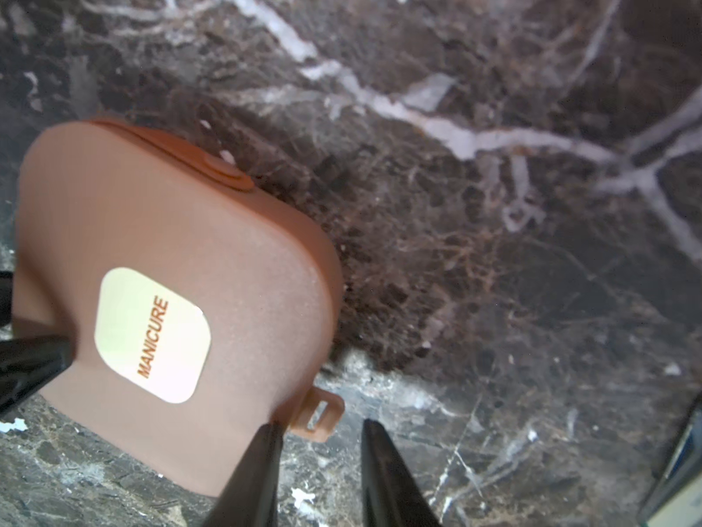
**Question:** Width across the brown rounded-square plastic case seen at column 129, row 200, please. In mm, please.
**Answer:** Just about 121 millimetres.

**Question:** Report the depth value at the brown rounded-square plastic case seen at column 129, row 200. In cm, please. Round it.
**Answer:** Somewhere near 8 centimetres.

